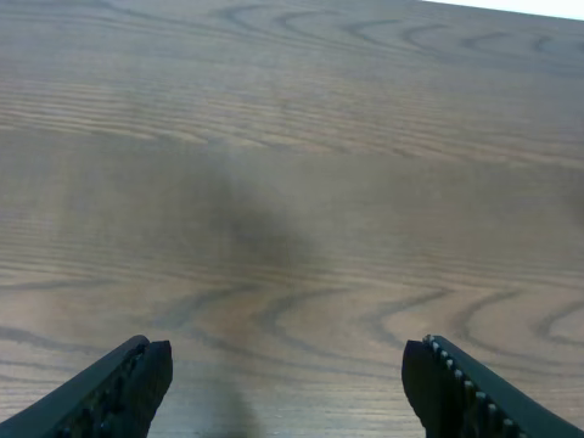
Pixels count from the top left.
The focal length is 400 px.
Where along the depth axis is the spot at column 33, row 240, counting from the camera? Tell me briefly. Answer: The camera sees the spot at column 33, row 240 at a depth of 40.3 centimeters.
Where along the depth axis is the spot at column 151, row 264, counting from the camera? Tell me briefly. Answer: The camera sees the spot at column 151, row 264 at a depth of 40.9 centimeters.
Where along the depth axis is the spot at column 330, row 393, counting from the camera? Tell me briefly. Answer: The camera sees the spot at column 330, row 393 at a depth of 37.5 centimeters.
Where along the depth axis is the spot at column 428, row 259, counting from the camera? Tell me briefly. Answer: The camera sees the spot at column 428, row 259 at a depth of 45.6 centimeters.
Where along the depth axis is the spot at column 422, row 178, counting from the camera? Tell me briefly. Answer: The camera sees the spot at column 422, row 178 at a depth of 51.0 centimeters.
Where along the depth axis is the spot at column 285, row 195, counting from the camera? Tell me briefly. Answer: The camera sees the spot at column 285, row 195 at a depth of 47.0 centimeters.
